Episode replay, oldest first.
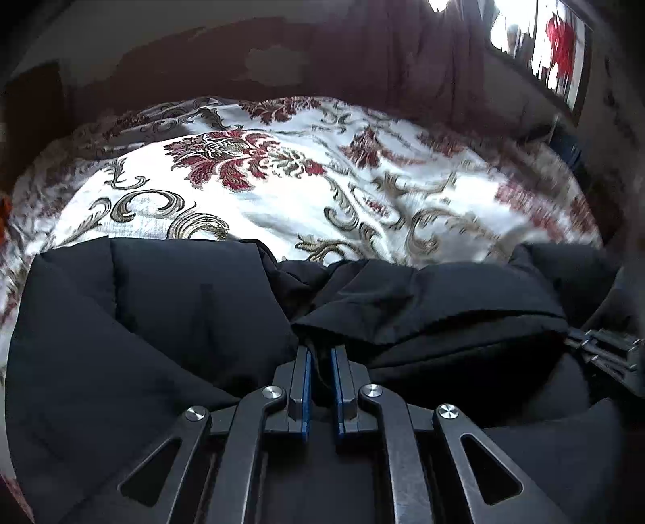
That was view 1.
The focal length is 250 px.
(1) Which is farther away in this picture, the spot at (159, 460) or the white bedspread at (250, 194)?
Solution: The white bedspread at (250, 194), it's more distant.
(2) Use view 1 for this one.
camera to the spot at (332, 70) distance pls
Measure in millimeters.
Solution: It's roughly 584mm from the lens.
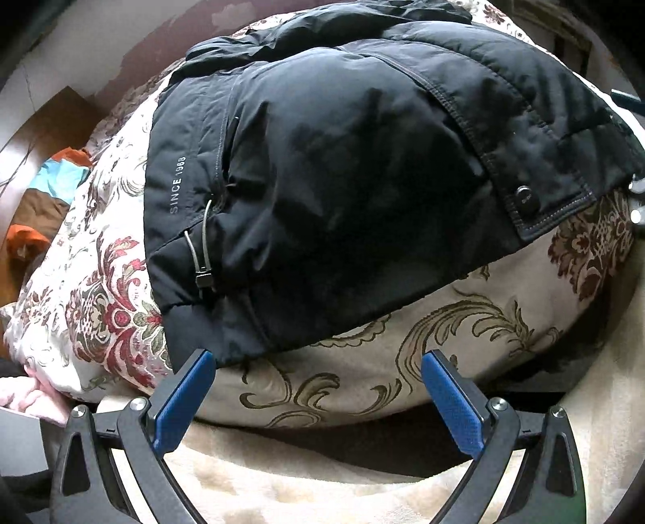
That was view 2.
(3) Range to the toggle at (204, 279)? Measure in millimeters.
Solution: That's 119mm.
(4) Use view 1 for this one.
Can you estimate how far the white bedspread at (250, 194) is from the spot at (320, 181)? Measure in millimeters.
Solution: About 75mm apart.
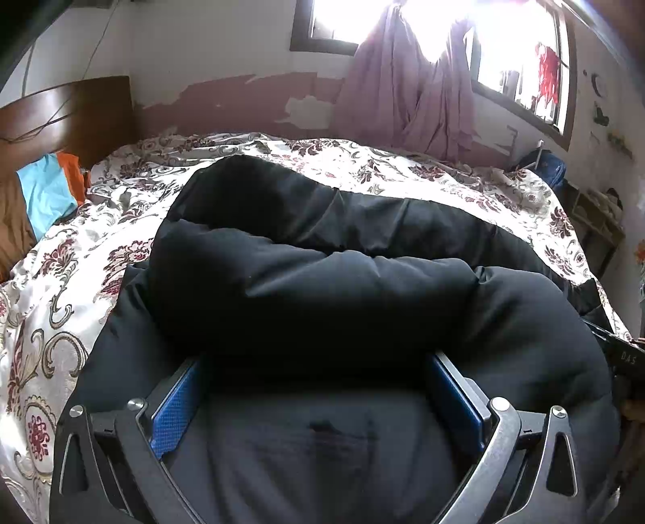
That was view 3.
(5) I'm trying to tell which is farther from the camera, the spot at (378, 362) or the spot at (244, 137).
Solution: The spot at (244, 137).
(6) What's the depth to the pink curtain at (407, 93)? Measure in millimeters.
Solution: 783mm from the camera.
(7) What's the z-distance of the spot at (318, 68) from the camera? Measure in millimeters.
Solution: Its depth is about 775mm.
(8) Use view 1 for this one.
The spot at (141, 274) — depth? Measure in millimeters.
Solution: 99mm from the camera.
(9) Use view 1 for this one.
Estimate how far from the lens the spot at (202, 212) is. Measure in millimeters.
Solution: I'd estimate 160mm.
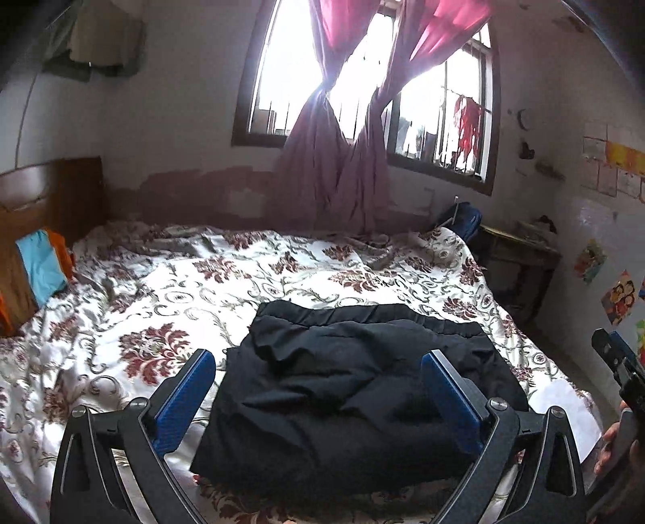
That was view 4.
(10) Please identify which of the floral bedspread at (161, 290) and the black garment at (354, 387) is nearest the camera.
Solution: the black garment
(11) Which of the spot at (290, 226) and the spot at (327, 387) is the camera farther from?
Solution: The farther one is the spot at (290, 226).
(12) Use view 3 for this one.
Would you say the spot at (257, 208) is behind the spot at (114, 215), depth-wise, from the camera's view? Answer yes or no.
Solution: No.
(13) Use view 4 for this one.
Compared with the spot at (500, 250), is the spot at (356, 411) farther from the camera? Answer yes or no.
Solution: No.
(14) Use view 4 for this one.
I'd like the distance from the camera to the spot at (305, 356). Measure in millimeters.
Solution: 316mm from the camera.
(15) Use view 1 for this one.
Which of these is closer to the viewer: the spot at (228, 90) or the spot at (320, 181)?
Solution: The closer one is the spot at (320, 181).
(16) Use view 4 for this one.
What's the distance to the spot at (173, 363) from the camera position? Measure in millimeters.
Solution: 341mm.
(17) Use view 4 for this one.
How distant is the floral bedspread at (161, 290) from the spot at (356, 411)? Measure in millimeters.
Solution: About 527mm.
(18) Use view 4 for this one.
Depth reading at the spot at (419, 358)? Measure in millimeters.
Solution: Close to 301mm.
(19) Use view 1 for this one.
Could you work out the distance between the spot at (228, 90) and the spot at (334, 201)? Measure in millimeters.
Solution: They're about 755mm apart.
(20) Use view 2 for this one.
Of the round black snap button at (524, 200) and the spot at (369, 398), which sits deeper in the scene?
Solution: The spot at (369, 398) lies farther out.
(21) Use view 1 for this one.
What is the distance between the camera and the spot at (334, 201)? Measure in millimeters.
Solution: It's about 221mm away.
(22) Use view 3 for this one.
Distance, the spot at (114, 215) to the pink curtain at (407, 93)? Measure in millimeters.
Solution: About 1127mm.
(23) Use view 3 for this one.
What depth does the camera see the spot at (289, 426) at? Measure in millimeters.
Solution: Approximately 85mm.
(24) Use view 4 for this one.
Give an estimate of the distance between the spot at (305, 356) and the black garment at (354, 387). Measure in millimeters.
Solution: Roughly 78mm in a straight line.
